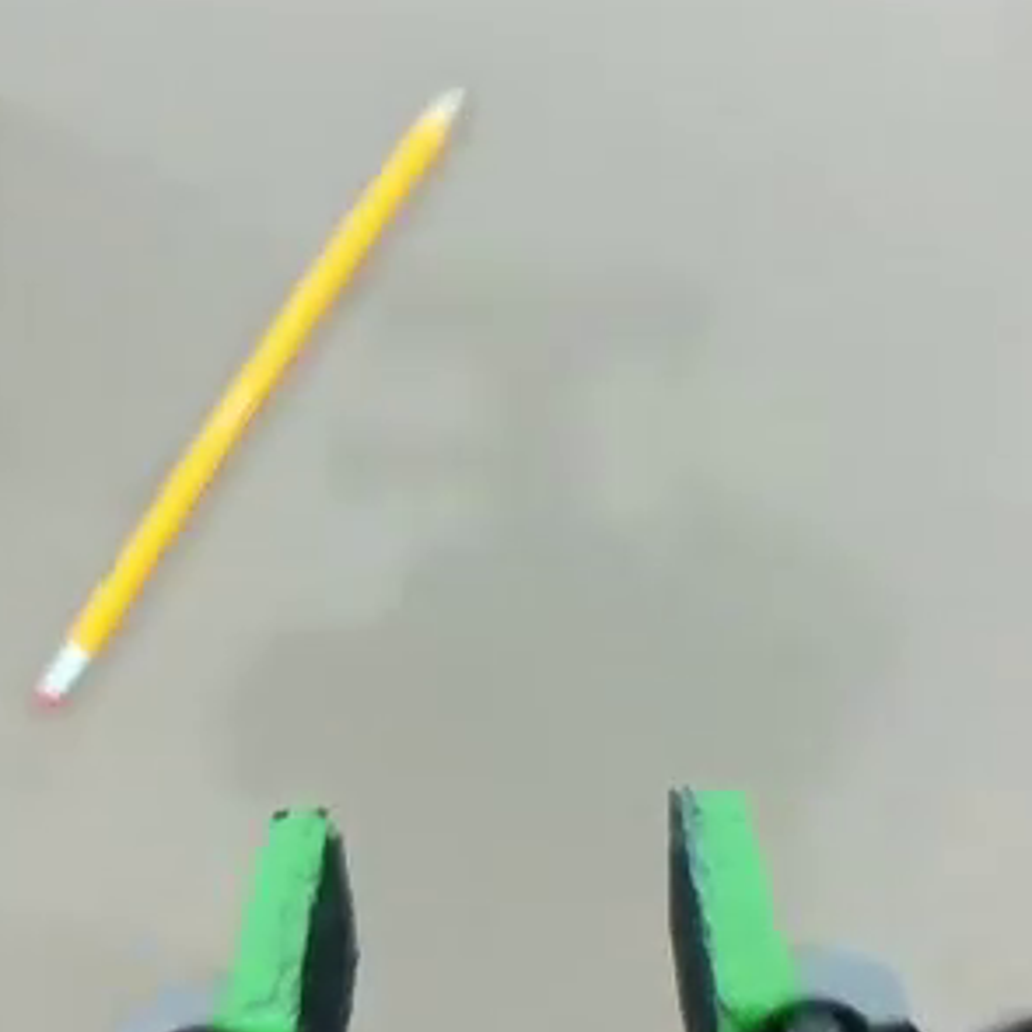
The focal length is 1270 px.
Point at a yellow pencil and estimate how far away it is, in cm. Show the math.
Pixel: (348, 243)
Edge pixels: (39, 701), (455, 91)
Span in the image = √((455 - 39)² + (701 - 91)²) = 738 px
Actual span ≈ 17.9 cm
Distance from the camera = focal length × actual span / span in the image = 1270 × 17.9 / 738 = 30.8 cm
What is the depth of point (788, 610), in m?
0.305
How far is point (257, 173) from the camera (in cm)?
28.7
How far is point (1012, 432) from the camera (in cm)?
30.1
